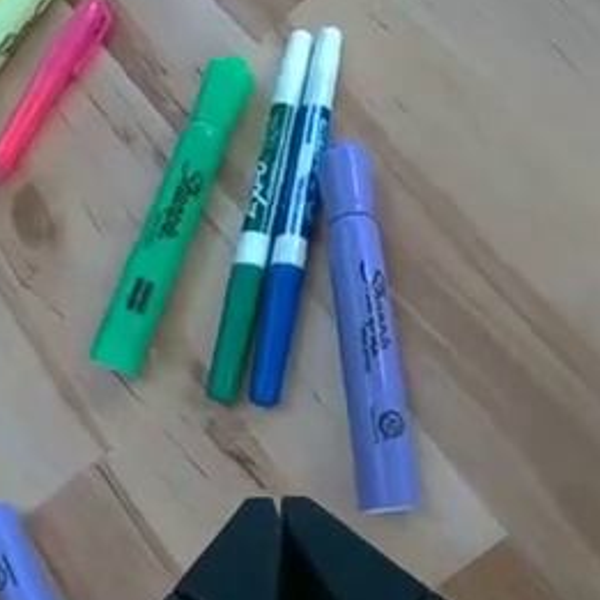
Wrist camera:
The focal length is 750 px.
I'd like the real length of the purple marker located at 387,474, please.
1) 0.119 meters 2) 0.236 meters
1
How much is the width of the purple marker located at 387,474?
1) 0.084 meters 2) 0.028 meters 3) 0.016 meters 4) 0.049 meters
3
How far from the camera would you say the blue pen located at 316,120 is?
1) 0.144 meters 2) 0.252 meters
2
